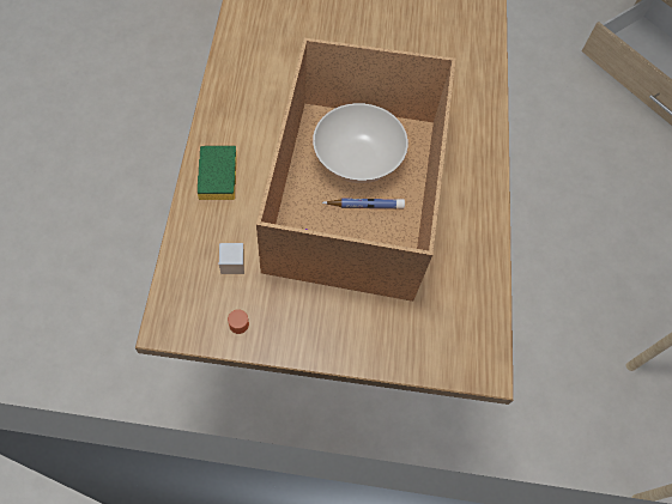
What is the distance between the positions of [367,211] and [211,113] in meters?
0.368

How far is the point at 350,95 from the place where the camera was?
1263 mm

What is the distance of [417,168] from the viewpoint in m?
1.248

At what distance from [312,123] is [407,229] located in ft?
0.931

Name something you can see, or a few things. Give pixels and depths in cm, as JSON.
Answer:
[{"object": "sponge", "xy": [217, 172], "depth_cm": 118.9}, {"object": "bowl", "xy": [359, 143], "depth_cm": 126.3}, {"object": "cylinder", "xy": [237, 321], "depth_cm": 106.5}, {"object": "cube", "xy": [231, 257], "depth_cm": 110.0}]

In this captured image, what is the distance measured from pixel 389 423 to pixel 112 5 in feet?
6.507

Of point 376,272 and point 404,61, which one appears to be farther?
point 404,61

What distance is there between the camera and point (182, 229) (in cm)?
116.5

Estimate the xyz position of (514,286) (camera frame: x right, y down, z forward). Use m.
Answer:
(0.559, 0.109, 2.184)

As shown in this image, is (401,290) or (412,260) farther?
(401,290)

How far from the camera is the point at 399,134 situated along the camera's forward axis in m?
1.231

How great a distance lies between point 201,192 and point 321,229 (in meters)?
0.223

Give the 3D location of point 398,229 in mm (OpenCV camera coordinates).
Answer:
(108, -40, 1187)

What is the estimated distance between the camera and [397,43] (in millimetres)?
1391

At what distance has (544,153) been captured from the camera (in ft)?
7.965

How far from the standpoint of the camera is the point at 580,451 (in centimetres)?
196.0

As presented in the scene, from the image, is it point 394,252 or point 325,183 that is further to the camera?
point 325,183

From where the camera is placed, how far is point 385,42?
4.564ft
